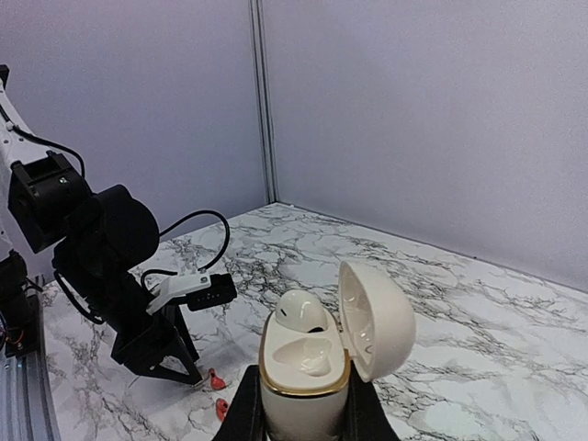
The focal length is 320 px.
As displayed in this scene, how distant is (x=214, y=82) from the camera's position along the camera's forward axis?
83.8cm

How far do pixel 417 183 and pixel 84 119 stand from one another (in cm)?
78.2

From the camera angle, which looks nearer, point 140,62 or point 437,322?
point 437,322

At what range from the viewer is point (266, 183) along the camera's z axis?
3.410 ft

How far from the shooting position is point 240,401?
0.073 meters

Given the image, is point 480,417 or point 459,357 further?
point 459,357

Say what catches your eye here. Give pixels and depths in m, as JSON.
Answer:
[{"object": "white charging case", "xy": [305, 380], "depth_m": 0.066}]

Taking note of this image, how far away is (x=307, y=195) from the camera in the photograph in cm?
93.1

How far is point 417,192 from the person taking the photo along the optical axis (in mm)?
653

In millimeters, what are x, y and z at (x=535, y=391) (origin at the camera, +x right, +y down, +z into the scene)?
(286, 199, 245)

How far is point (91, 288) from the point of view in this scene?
262mm

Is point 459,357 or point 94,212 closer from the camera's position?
point 94,212

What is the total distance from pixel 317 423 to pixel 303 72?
2.832 ft

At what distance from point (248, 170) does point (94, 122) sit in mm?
490

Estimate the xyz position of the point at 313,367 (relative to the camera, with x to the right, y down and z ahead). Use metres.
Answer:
(0.007, 0.036, 0.071)

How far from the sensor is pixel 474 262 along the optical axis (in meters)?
0.532

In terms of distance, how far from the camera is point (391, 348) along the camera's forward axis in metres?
0.062

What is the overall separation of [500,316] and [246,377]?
0.456 m
